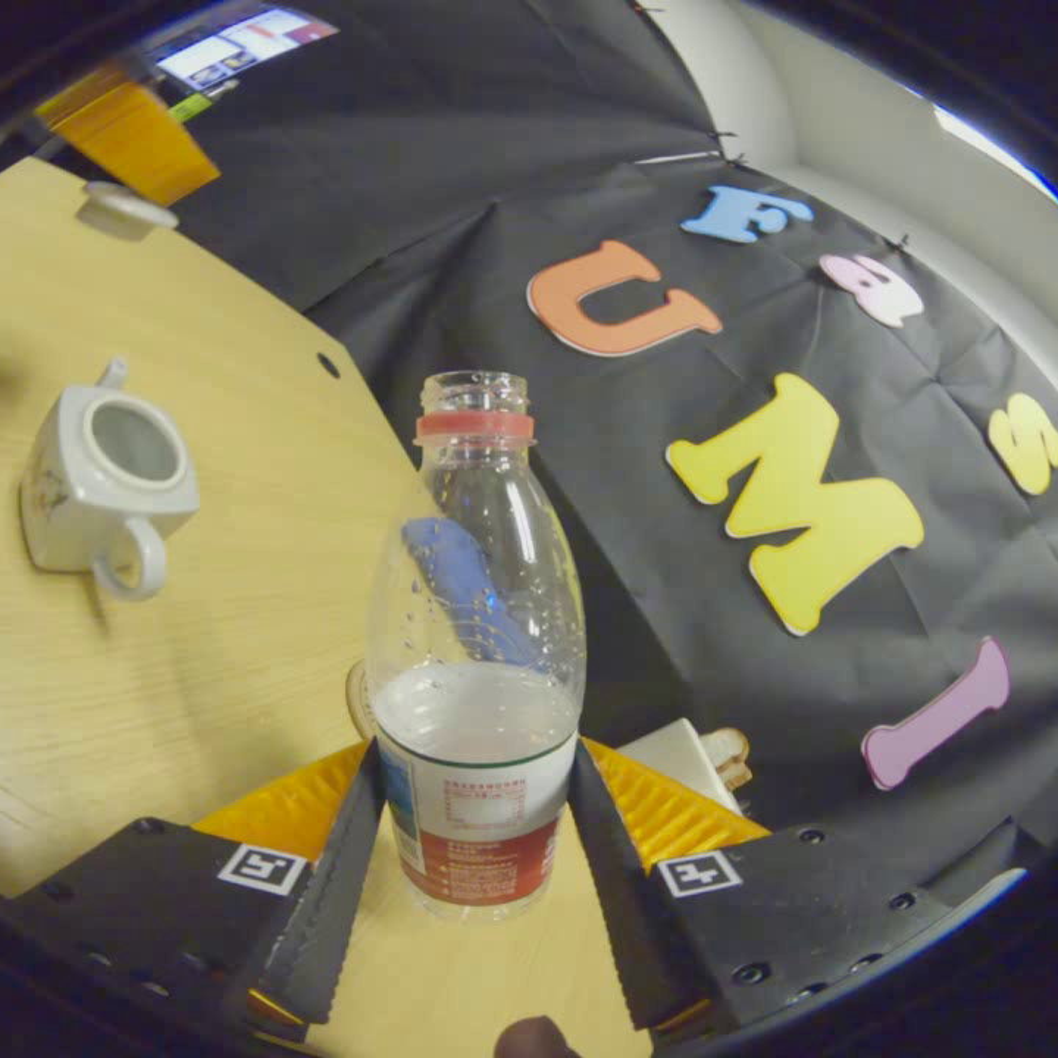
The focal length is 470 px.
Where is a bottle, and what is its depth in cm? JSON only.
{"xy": [478, 629], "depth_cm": 10.2}
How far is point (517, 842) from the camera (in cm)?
10.6
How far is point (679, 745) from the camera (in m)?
0.42
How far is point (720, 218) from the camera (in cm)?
68.2
